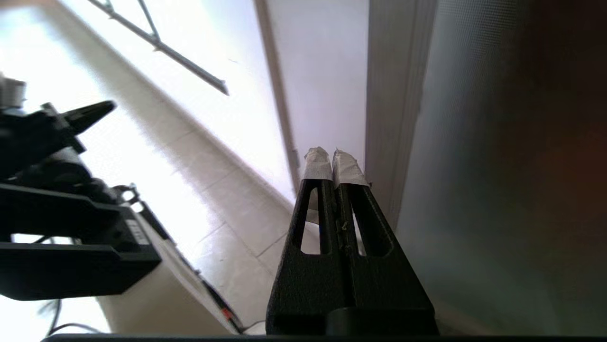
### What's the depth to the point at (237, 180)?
1883 millimeters.

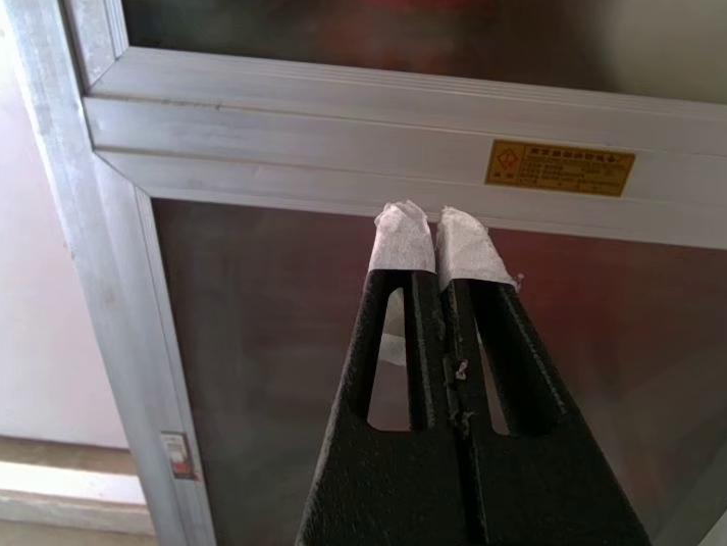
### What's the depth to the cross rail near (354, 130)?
392 millimeters.

